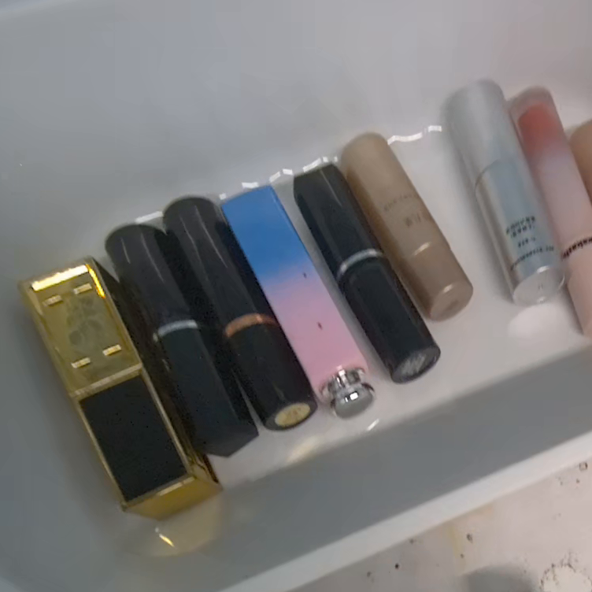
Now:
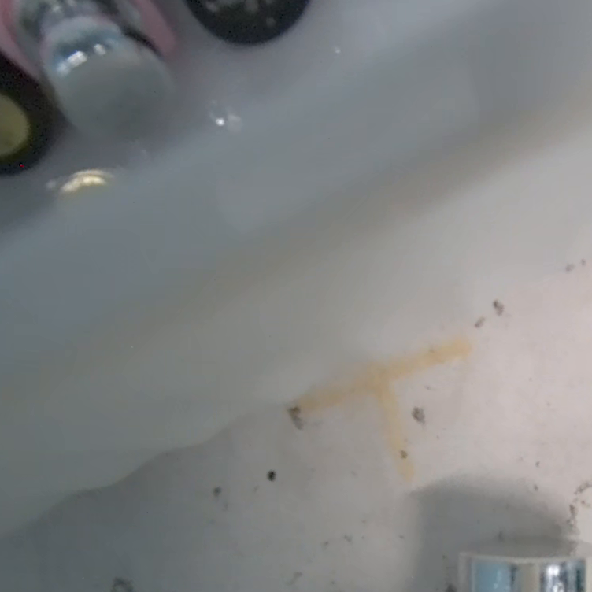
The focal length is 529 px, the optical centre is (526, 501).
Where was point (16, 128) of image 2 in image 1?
[302, 415]
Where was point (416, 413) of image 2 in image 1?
[468, 536]
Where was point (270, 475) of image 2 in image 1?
[396, 566]
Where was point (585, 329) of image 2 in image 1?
[546, 499]
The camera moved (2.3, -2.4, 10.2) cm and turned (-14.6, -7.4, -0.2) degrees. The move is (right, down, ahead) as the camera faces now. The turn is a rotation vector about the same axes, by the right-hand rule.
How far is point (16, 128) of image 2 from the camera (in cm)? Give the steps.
Match in image 1: (302, 415)
Lens distortion: small, but non-square pixels can throw off triangulation
Estimated depth ≈ 8.0 cm
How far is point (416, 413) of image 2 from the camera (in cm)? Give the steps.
Match in image 1: (468, 536)
Lens distortion: small
Corrected for the turn = (468, 536) rotated by (14.6, 7.4, 0.2) degrees = (537, 400)
Shift in x = 537 - 416 = 121 px
Pixels from centre = 537 - 526 = 11 px
Depth = (focal length * move right - pixels from centre * move ahead) / shift = (529 * 2.3 - 11 * 10.2) / 121 = (1216.7 - 112.2) / 121 = 1104.5 / 121 = 9.1 cm
